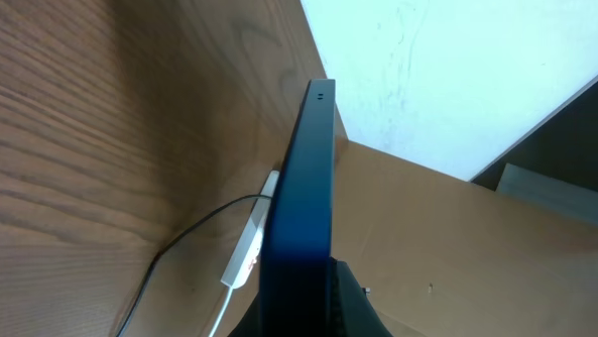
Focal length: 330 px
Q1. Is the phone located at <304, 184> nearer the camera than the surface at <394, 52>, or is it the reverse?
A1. phone located at <304, 184>

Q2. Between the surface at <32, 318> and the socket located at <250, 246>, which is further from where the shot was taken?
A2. socket located at <250, 246>

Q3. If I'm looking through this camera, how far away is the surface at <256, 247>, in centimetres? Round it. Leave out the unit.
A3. 57

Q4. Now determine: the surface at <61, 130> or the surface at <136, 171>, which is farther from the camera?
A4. surface at <136, 171>

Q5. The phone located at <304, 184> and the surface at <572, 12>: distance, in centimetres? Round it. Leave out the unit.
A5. 35

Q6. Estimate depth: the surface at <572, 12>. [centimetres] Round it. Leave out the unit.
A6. 28

